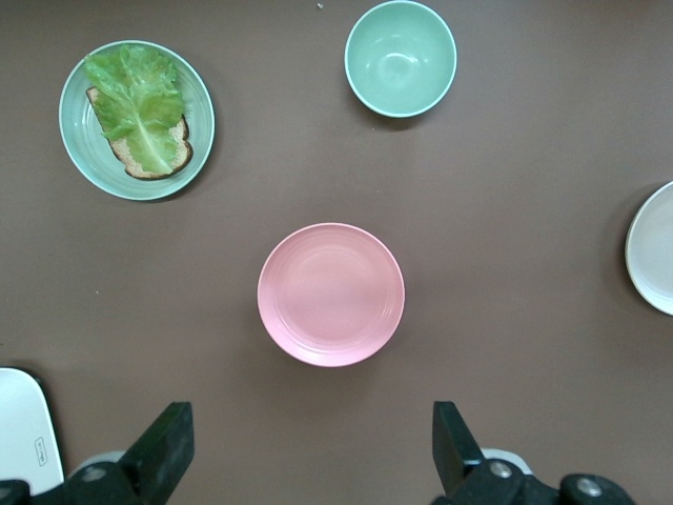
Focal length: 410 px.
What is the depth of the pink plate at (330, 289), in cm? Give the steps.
Real size: about 19.7 cm
Edges: (258, 295), (404, 295)
Size in the image = 404 - 258 = 146 px
Depth = focal length * real size / size in the image = 410 * 19.7 / 146 = 55.3 cm
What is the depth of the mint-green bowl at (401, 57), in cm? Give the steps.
Real size: about 13.7 cm
Edges: (345, 58), (456, 58)
Size in the image = 456 - 345 = 111 px
Depth = focal length * real size / size in the image = 410 * 13.7 / 111 = 50.6 cm
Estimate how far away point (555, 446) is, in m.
0.600
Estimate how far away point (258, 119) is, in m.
0.541
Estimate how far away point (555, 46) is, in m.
0.530
